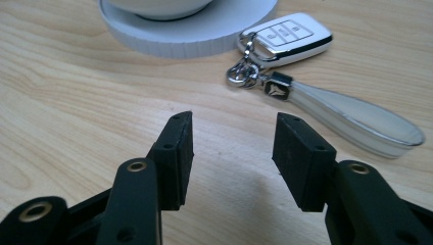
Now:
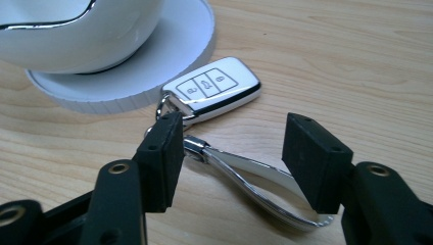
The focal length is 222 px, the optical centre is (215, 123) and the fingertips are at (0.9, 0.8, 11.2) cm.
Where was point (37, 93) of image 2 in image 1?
[111, 39]
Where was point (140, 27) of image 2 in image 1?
out of view
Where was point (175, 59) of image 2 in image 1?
[242, 16]
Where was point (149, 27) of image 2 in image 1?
out of view
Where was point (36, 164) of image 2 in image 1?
[121, 97]
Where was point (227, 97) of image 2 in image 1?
[305, 44]
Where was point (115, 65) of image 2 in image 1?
[187, 16]
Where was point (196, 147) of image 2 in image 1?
[283, 81]
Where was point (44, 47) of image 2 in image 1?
out of view
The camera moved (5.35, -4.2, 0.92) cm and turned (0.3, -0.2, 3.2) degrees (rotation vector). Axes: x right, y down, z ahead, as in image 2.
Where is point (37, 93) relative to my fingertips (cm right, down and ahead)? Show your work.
Match in image 1: (111, 39)
Lens distortion: small
Corrected for the turn = (111, 39) rotated by (-0.3, 0.2, -3.2) degrees = (108, 46)
Shift in x = 108 − 37 = 71 px
Pixels from centre = 108 − 215 = -107 px
Depth = (focal length × move right − pixels from centre × move ahead) ÷ shift = (222 × 5.35 − (-107) × 0.92) ÷ 71 = (1187.7 − (-98.44)) ÷ 71 = 1286.14 ÷ 71 = 18.1 cm
Right of the camera ≈ -14.7 cm
Down from the camera ≈ -2.5 cm
From the fingertips = (right, down, depth) − fingertips = (-14.7, -2.5, 18.1) − (0.9, 0.8, 11.2) = (-15.6, -3.3, 6.9) cm
Would the fingertips close on that exact spot? no
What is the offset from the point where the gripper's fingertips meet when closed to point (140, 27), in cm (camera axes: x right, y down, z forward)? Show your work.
Match in image 1: out of view, so can't triangulate
Depth ≈ 14.2 cm
Right of the camera = (x − centre x) × depth ÷ focal length = (140 − 215) × 14.2 ÷ 222 = -4.8 cm
Down from the camera = (y − centre y) × depth ÷ focal length = (27 − 123) × 14.2 ÷ 222 = -6.1 cm
From the fingertips = (right, down, depth) − fingertips = (-4.8, -6.1, 14.2) − (0.9, 0.8, 11.2) = (-5.7, -6.9, 3.0) cm
Would the fingertips close on that exact spot? no
